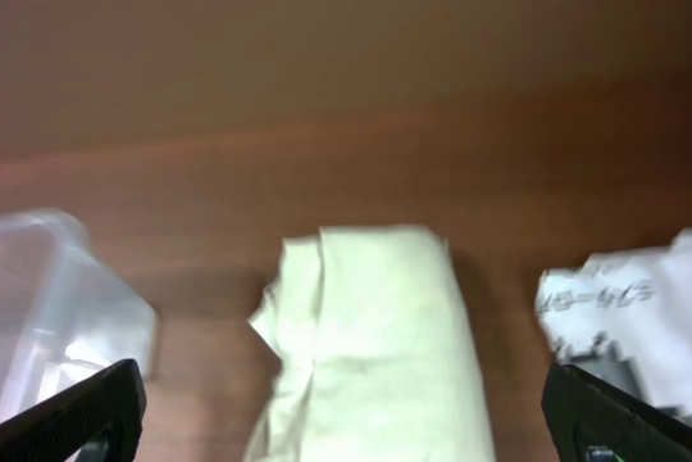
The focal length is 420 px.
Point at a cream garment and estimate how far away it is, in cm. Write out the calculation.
Position in the image: (362, 322)
Opposite edges: (268, 343), (472, 343)
Size in pixels = 472 - 268 = 204 px
True size ~ 14.9 cm
Depth = focal length * true size / size in pixels = 420 * 14.9 / 204 = 30.7 cm
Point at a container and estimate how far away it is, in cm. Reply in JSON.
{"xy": [48, 318], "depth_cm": 24.5}
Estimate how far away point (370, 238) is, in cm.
31.9
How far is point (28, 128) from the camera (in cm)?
47.4
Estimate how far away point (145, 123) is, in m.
0.48
